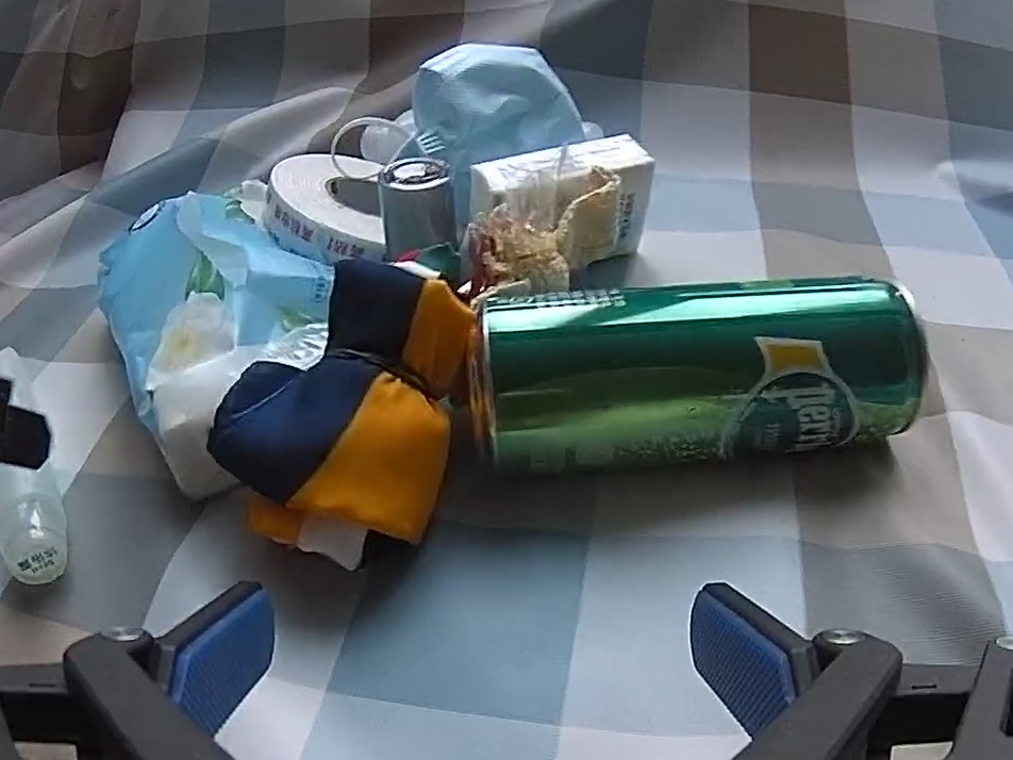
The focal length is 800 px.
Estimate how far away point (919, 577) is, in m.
0.20
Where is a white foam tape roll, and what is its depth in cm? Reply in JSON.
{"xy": [310, 219], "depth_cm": 30.5}
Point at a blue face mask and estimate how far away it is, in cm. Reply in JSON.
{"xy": [481, 99], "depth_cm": 32.4}
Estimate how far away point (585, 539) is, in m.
0.23
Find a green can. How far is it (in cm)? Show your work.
Pixel: (682, 374)
Edge pixels: (691, 285), (705, 460)
Size in the image = sqrt((705 - 691)**2 + (460 - 285)**2) = 176 px
Physical size ~ 5.3 cm
Depth = focal length * physical size / size in the image = 800 * 5.3 / 176 = 24.1 cm
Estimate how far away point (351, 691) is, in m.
0.20
